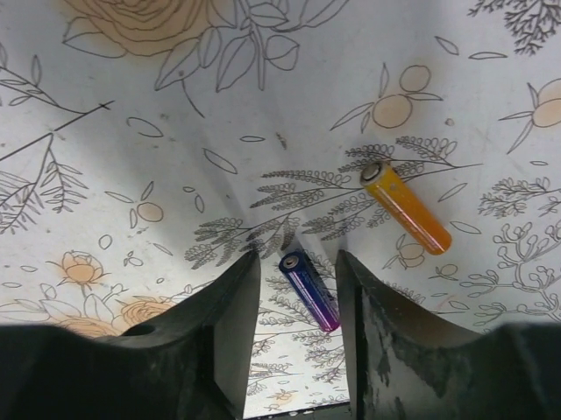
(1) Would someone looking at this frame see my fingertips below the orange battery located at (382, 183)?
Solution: yes
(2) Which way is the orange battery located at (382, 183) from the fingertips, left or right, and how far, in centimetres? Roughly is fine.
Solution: right 3 centimetres
